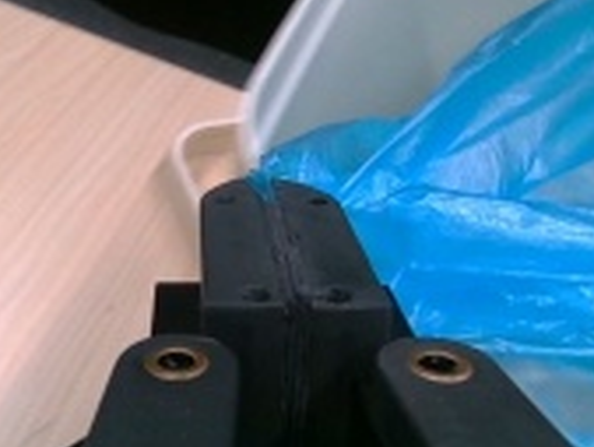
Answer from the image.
Q1. I'd like to know the distance between the spot at [346, 100] and the spot at [82, 283]. In m, please.
A1. approximately 0.284 metres

Q2. I'd like to know the distance between the spot at [163, 72] and the spot at [578, 146]. In m, please.
A2. approximately 0.497 metres

Q3. I'd like to know the distance between the spot at [100, 367] and the spot at [525, 1]. In m, please.
A3. approximately 0.300 metres

Q4. From this vantage point, how far off is the spot at [525, 1] in m?
A4. approximately 0.245 metres

Q5. Please report the distance between the lens and the spot at [346, 100]. In m, please.
A5. approximately 0.234 metres

